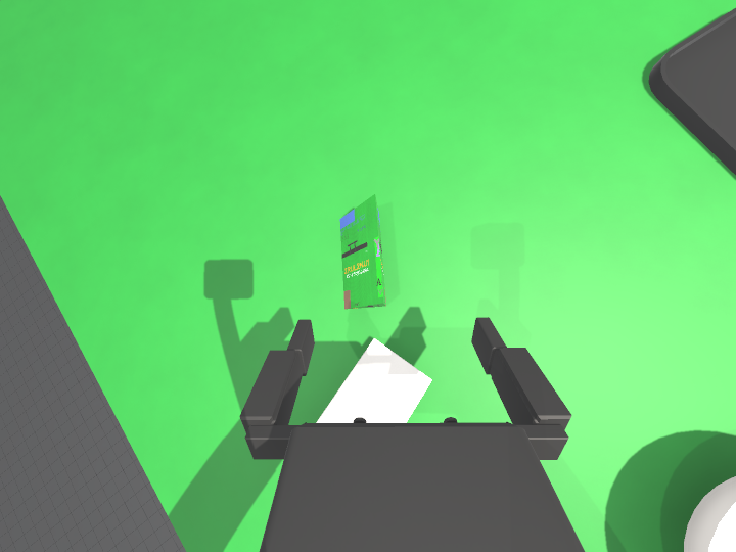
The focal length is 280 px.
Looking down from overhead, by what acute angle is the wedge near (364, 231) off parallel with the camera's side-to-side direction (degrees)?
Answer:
86
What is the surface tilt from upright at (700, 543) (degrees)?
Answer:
15
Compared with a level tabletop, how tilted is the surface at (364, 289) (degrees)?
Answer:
50
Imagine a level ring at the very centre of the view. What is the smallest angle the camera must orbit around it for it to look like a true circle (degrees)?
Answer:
11
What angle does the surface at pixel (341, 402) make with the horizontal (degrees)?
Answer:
8
